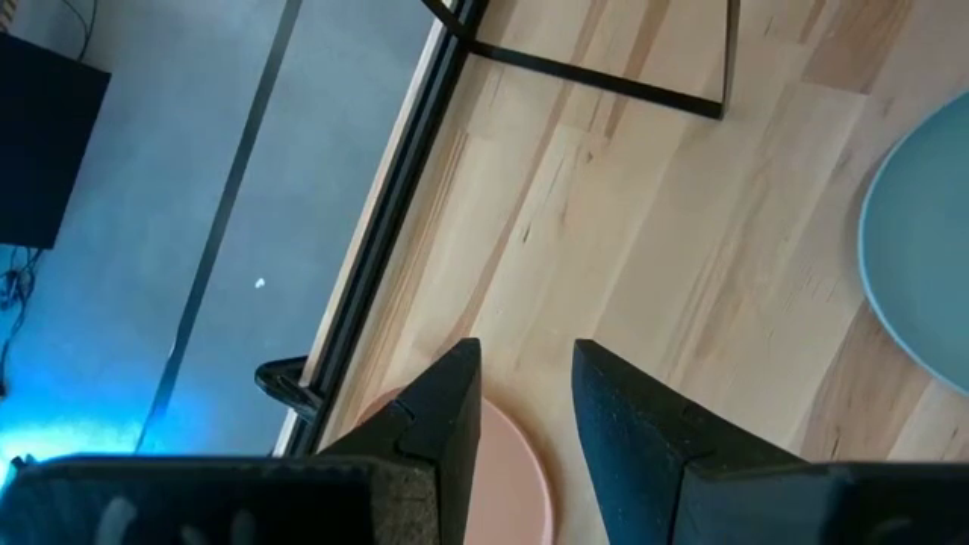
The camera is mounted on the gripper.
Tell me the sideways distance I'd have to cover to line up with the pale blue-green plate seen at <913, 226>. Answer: Approximately 230 millimetres to the right.
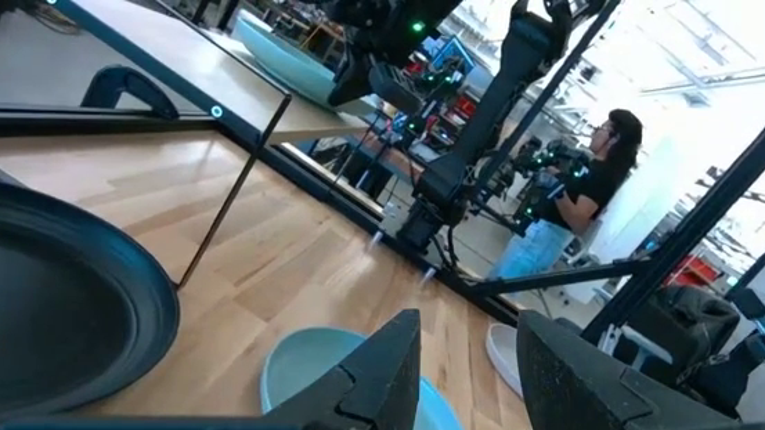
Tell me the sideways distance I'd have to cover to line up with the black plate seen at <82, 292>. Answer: Approximately 243 millimetres to the left.
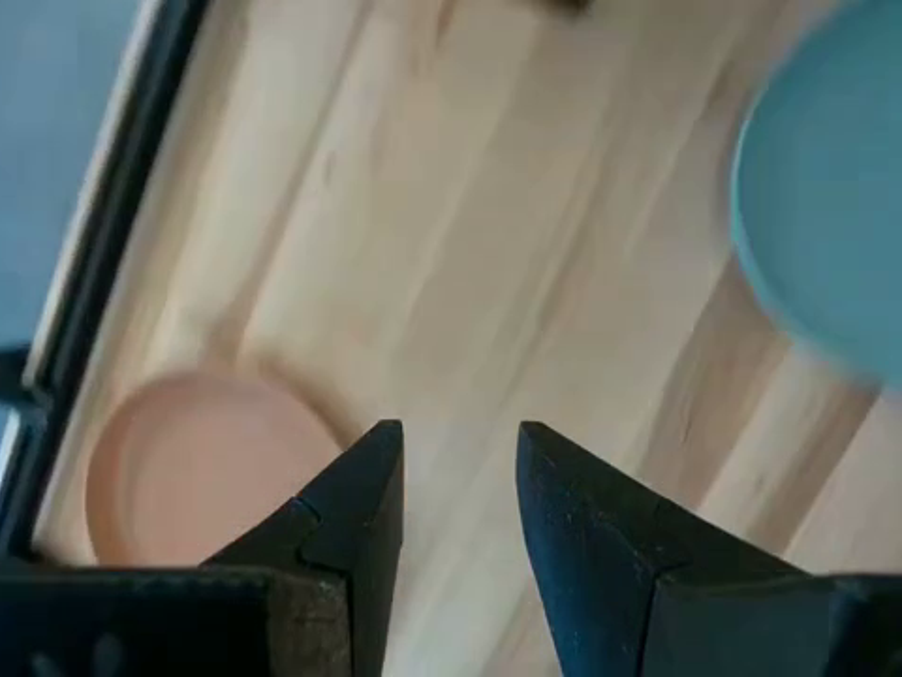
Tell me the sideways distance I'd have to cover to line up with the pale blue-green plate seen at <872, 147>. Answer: Approximately 201 millimetres to the right.
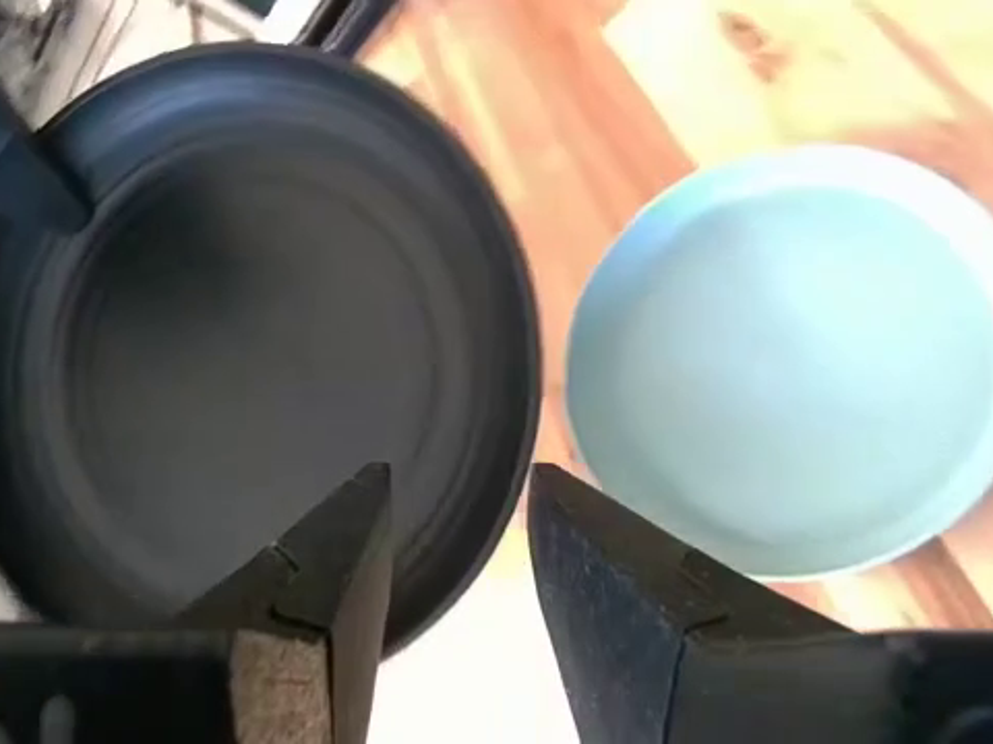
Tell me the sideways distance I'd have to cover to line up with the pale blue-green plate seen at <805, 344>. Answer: Approximately 162 millimetres to the right.
